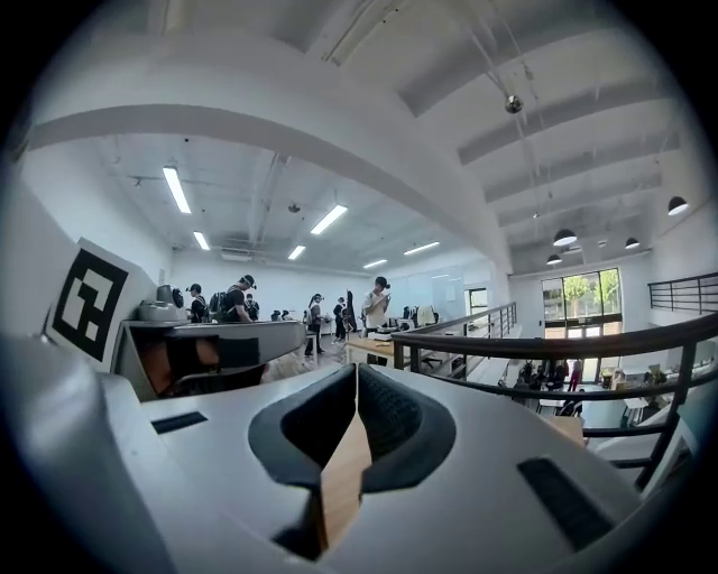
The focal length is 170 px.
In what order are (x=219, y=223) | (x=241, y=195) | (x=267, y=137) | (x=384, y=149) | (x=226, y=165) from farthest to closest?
(x=219, y=223)
(x=241, y=195)
(x=226, y=165)
(x=384, y=149)
(x=267, y=137)

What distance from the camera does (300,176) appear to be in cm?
284.2

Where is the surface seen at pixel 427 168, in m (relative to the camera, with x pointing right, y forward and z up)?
(0.761, 1.576, 1.268)

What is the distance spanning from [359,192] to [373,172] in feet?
8.853

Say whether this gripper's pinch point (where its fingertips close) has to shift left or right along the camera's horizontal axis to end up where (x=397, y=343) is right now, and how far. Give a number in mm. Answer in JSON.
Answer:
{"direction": "right", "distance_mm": 268}

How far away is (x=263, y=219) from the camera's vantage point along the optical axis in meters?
3.893

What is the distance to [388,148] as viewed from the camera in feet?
3.880

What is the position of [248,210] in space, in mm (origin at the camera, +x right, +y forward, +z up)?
(-2659, 3513, 1801)

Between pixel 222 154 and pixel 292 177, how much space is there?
1.313 meters

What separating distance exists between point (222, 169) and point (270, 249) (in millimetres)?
3491

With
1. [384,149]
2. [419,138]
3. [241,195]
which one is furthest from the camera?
[241,195]

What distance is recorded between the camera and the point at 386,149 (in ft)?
3.806

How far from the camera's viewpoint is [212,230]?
4035 millimetres

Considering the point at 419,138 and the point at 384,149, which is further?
the point at 419,138

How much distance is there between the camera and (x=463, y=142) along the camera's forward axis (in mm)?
2103

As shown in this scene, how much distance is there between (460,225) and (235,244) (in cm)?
619.7

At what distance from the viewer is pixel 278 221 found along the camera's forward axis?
14.258 ft

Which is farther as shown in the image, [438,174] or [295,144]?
[438,174]

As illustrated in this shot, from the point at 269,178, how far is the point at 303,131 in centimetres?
249.1

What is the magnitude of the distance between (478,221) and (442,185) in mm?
1413

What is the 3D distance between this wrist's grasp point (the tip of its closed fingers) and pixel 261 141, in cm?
122.9

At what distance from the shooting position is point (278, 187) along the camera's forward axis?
3.052m

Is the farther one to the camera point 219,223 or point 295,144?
point 219,223

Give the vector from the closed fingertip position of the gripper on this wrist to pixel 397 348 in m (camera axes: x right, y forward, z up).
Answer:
(0.272, 0.986, -0.377)

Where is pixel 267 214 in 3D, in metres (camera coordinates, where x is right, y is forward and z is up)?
(-2.239, 3.739, 1.724)

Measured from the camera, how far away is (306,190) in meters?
3.258

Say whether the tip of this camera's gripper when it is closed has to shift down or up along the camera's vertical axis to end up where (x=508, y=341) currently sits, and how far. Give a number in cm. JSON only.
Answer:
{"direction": "down", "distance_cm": 18.7}
